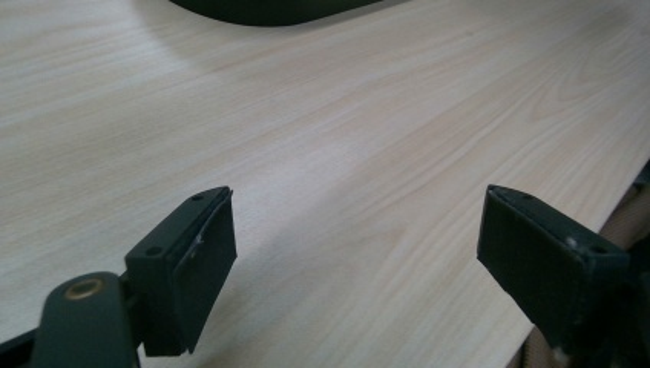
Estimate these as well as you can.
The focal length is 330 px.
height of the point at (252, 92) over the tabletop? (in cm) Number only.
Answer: 0.0
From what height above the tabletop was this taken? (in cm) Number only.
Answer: 13.4
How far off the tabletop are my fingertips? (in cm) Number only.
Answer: 3.6
